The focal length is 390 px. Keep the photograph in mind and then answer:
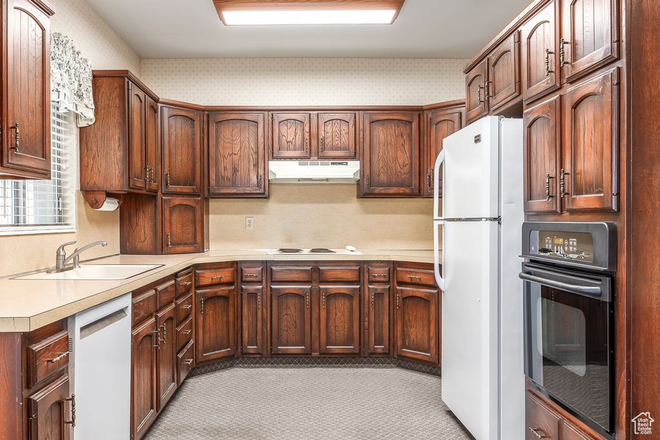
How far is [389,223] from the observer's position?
3926mm

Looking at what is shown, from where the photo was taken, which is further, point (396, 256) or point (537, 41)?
point (396, 256)

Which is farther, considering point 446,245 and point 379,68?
point 379,68

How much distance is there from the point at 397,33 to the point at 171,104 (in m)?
2.05

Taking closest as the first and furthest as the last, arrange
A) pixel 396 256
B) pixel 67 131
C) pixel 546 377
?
1. pixel 546 377
2. pixel 67 131
3. pixel 396 256

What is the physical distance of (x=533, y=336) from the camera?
178 cm

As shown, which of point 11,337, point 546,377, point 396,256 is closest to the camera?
point 11,337

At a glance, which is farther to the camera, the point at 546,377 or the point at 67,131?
the point at 67,131

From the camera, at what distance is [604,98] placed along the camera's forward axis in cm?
136

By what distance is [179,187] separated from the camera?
11.1ft

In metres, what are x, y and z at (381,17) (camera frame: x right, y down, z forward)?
(0.39, -1.51, 2.89)

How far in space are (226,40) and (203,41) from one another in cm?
22

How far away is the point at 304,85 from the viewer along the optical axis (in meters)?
3.88

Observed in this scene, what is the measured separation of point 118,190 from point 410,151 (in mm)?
2439

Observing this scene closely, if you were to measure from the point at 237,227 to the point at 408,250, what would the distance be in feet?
5.70

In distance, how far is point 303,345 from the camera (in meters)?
3.32

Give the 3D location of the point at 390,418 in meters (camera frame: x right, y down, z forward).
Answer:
(0.39, 1.27, 2.47)

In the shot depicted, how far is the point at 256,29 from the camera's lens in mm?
3258

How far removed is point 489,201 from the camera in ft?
6.36

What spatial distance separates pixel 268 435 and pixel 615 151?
2.20m

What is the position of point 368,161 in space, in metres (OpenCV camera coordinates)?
(0.36, -0.55, 3.60)

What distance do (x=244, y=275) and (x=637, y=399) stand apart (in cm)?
271

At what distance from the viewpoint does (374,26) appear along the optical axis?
3219 mm
